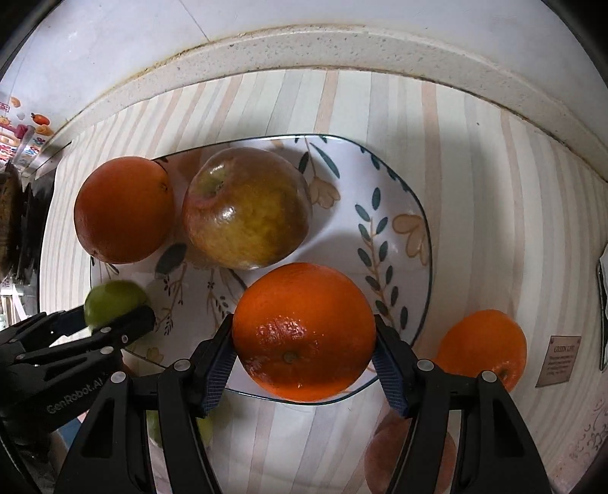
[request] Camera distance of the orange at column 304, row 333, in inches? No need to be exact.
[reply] about 3 in
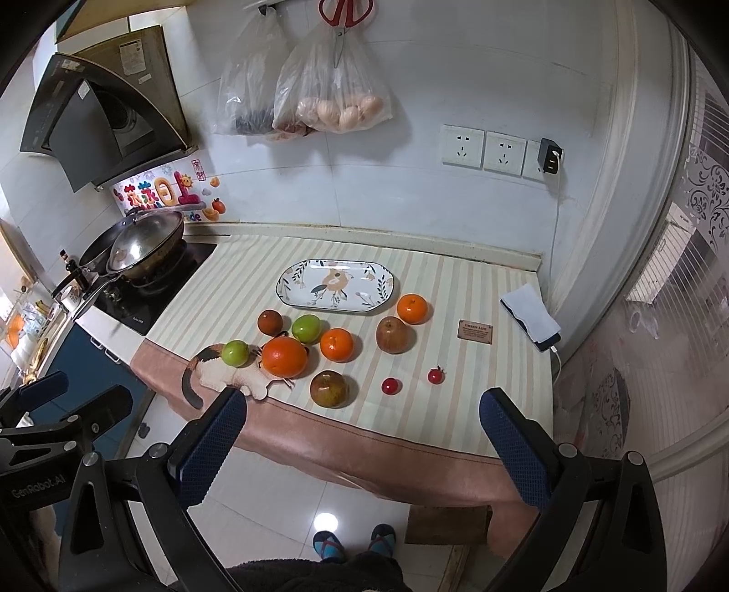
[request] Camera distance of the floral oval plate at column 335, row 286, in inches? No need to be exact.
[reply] about 26 in
